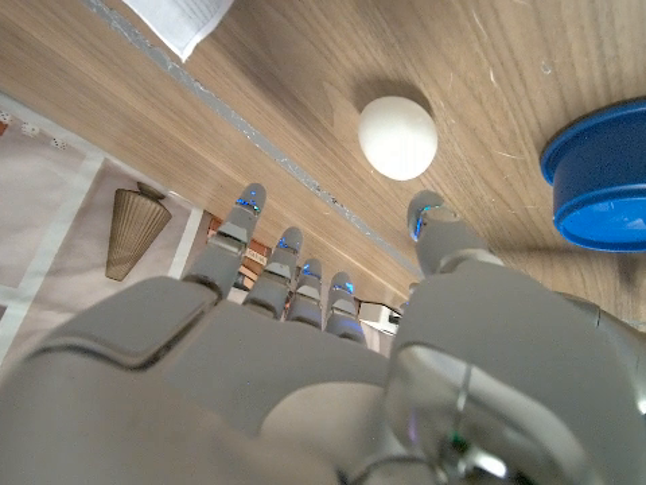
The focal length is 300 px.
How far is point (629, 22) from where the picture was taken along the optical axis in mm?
136

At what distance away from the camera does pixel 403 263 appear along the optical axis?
1.498ft

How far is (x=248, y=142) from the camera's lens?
11.35 inches

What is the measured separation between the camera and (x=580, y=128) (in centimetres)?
18.0

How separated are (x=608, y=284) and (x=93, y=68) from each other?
547mm

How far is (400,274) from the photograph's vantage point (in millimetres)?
506

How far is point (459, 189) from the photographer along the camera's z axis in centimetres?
26.6

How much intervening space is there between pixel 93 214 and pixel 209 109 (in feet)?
0.795

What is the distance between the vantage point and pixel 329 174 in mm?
301

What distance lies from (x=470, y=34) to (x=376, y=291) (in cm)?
54.1

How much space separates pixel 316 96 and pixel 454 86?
0.090m

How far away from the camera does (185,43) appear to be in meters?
0.204

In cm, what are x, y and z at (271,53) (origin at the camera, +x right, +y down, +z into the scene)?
(-3.4, -11.3, 19.4)

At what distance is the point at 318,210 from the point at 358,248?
111 millimetres

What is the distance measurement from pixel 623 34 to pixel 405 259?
0.316 meters

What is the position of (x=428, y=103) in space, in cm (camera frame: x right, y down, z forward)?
(6.8, -8.3, 19.7)

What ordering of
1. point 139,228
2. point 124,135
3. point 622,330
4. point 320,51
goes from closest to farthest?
point 320,51
point 622,330
point 124,135
point 139,228

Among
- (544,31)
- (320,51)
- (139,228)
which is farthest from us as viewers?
(139,228)

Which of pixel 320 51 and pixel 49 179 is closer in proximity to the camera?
pixel 320 51

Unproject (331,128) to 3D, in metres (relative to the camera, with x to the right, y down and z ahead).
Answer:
(0.007, -0.084, 0.242)

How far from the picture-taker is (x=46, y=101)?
0.316 metres

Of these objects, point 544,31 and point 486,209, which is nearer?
point 544,31
